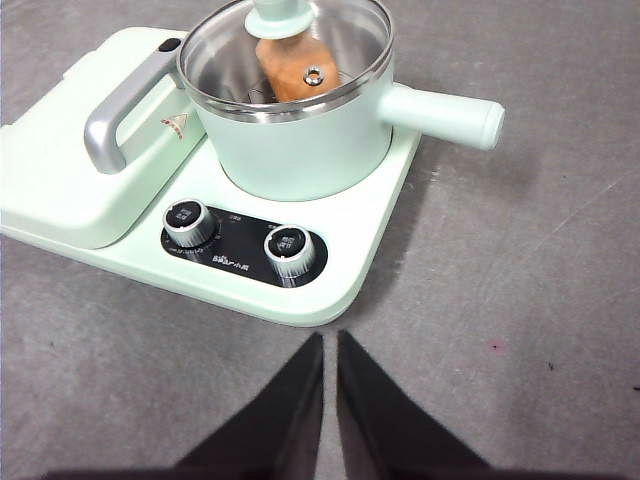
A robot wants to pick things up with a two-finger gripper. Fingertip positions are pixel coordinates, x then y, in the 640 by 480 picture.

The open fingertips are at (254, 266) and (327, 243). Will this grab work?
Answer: Yes

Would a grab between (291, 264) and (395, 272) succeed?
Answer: No

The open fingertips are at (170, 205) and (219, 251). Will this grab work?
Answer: Yes

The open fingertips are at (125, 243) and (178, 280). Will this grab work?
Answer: No

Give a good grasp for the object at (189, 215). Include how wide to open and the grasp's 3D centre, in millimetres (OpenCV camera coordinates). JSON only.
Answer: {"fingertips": [[160, 208], [227, 250]], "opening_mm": 76, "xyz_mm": [-104, -8, 344]}

